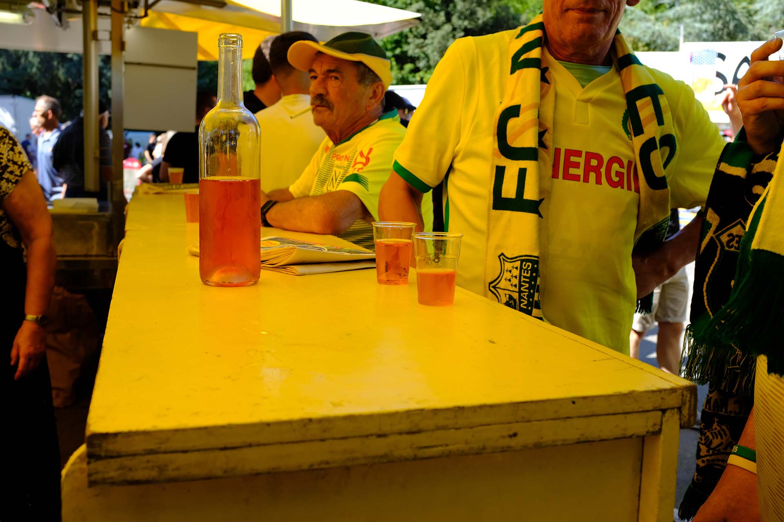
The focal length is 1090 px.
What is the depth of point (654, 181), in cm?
185.4
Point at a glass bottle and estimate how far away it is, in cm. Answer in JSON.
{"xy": [229, 179], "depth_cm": 145.9}
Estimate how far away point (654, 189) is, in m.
1.857
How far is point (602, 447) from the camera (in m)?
1.174
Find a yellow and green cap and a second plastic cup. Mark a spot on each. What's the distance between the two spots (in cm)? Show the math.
Yellow and green cap: pixel (344, 51), depth ≈ 244.6 cm
Second plastic cup: pixel (437, 267), depth ≈ 143.8 cm
Offset across the image ≈ 50.5 cm
Depth offset = 244.6 − 143.8 = 100.8 cm
Total distance = √(offset across the image² + depth offset²) = √(50.5² + 100.8²) = 112.7 cm
